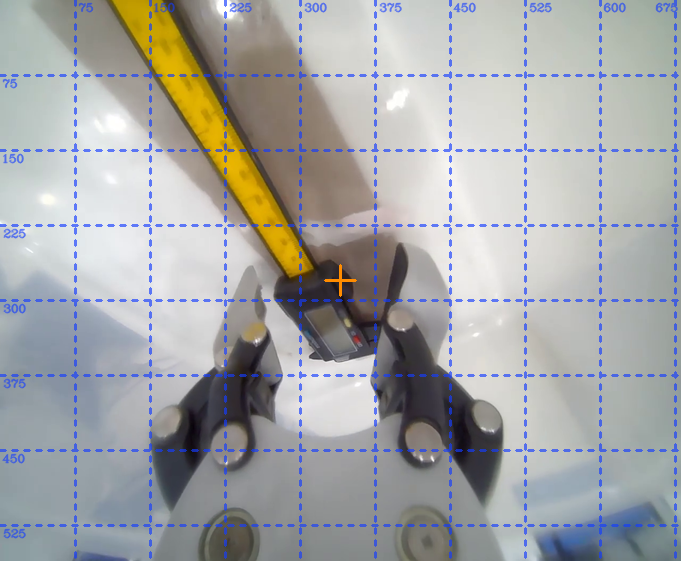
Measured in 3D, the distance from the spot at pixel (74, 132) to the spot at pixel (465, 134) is 13.7 cm.
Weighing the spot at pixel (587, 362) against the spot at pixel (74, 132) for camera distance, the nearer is the spot at pixel (74, 132).
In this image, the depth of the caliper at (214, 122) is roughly 7.8 cm.
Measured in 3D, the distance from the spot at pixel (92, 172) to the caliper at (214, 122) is 5.4 cm.
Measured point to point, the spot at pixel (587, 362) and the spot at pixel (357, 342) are 22.2 cm apart.
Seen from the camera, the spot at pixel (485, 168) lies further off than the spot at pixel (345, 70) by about 2.2 cm.
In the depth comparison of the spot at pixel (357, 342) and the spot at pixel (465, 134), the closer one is the spot at pixel (465, 134).
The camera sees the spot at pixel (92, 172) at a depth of 8.9 cm.
